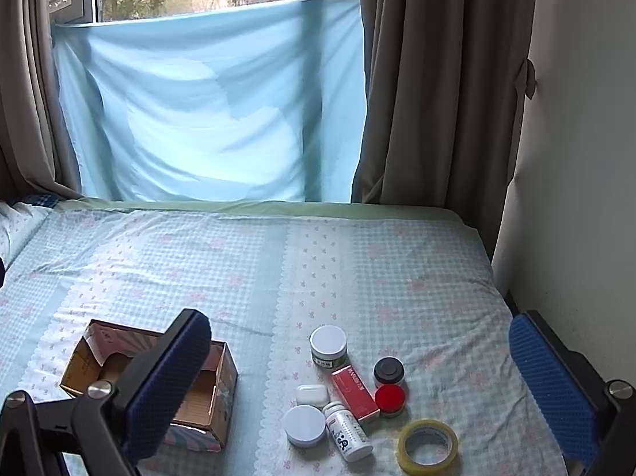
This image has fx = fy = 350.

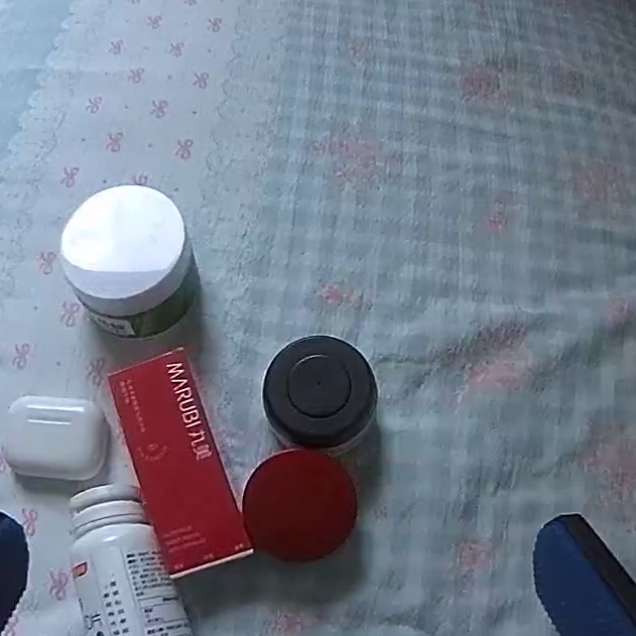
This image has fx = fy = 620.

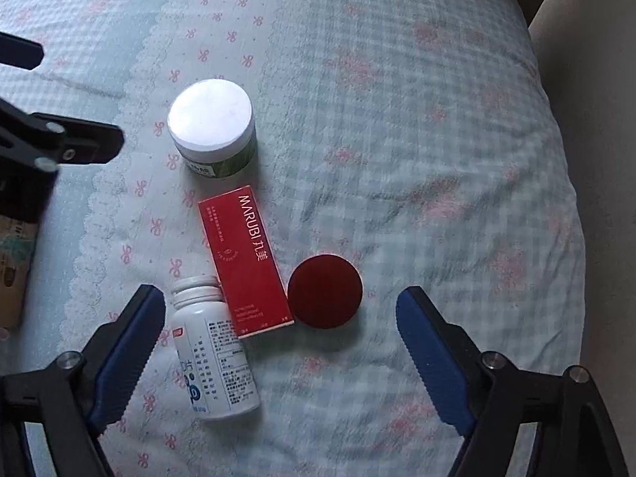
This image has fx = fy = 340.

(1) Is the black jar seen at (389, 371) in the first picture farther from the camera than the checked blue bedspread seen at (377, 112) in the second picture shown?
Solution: Yes.
